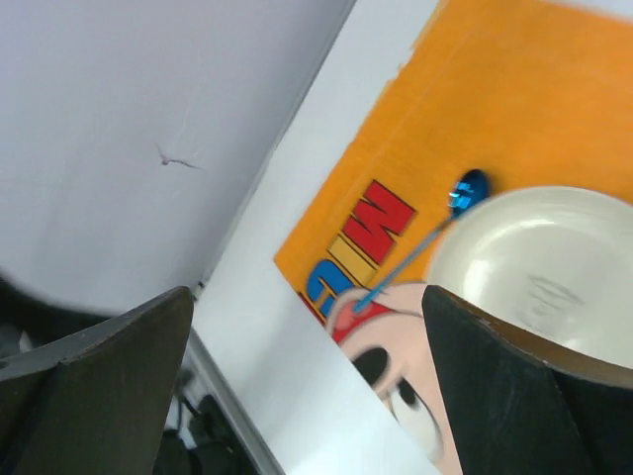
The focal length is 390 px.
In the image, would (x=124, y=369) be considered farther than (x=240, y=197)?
No

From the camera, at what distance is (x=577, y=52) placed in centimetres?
35.0

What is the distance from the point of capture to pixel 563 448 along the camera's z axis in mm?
69

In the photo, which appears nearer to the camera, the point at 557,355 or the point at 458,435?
the point at 557,355

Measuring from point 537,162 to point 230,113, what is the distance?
43.8 centimetres

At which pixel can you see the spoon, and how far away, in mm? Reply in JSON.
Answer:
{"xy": [425, 243], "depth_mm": 413}

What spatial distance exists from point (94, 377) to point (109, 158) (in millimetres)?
536

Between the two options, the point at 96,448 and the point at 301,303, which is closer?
the point at 96,448

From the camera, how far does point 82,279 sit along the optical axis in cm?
61.4

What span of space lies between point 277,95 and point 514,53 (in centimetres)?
36.3

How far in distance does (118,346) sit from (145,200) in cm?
56.3

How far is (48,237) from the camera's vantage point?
550 mm

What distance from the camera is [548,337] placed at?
1.063 ft

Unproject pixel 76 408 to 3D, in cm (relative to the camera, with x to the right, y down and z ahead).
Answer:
(-4.8, 3.3, 7.7)

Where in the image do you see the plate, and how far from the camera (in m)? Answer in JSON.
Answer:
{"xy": [539, 273], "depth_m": 0.336}

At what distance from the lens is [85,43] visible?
0.45m

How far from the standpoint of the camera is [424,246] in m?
0.41

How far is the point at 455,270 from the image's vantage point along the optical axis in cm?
37.8

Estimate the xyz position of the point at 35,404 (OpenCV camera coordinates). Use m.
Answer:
(-0.048, 0.028, 0.065)
